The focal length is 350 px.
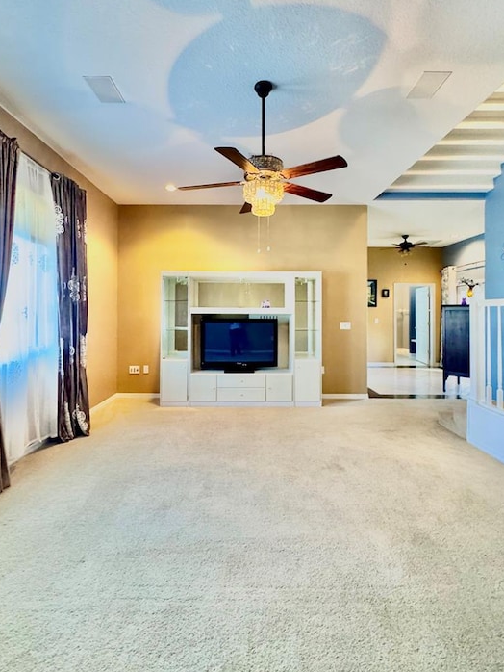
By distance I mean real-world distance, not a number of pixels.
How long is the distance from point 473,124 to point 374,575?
14.7 ft

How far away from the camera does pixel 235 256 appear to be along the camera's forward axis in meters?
5.32

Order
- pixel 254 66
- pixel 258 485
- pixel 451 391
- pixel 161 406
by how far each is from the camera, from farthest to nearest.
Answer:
pixel 451 391, pixel 161 406, pixel 258 485, pixel 254 66

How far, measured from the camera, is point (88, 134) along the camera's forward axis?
306 centimetres

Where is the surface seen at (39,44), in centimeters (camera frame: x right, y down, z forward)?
(-127, -175, 196)

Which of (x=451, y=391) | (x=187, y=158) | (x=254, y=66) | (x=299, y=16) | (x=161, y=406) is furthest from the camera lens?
(x=451, y=391)

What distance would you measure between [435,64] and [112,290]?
14.9 feet

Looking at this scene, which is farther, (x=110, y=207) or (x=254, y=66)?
(x=110, y=207)

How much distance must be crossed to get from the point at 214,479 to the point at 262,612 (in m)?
1.26

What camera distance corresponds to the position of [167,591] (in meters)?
1.70

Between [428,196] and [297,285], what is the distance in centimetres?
242

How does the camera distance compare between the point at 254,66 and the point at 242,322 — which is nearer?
the point at 254,66

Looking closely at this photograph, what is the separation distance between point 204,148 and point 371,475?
332 centimetres

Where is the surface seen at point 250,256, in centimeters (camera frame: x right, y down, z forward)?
(-2, -124, 533)

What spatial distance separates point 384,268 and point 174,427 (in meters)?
7.35

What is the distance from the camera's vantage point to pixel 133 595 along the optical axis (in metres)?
1.67

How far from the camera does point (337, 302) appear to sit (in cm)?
541

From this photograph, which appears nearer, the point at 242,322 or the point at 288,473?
the point at 288,473

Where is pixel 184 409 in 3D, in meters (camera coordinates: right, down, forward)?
(-0.92, 0.97, 4.81)

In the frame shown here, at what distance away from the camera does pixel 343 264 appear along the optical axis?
211 inches

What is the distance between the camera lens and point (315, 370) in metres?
5.00

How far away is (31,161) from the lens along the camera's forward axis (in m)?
3.01

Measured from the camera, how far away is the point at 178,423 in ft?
13.9
